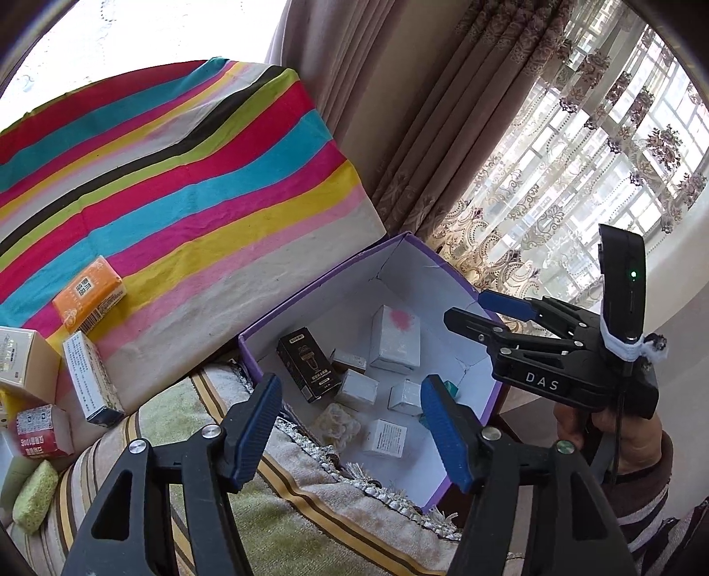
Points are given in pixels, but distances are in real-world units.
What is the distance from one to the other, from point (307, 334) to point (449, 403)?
0.253 meters

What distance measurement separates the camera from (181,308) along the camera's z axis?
8.62 inches

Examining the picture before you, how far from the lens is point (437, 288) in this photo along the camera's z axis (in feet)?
1.375

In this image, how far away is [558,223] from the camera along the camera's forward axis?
715 mm

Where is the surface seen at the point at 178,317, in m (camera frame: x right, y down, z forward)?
(-0.155, 0.010, 0.213)

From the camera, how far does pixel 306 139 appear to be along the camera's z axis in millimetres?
367

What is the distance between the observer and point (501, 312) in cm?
22.5

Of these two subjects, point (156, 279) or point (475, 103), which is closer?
point (156, 279)

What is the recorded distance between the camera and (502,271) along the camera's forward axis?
966 mm

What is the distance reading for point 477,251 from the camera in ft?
3.376

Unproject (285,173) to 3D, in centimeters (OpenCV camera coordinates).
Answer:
(-9.9, -20.4, 37.6)

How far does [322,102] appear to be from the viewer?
0.408m

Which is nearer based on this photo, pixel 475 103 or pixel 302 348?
pixel 302 348

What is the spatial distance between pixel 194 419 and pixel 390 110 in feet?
3.126

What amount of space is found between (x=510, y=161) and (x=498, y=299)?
88.9cm

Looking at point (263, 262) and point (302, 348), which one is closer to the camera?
point (263, 262)

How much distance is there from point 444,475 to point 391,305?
0.943 feet
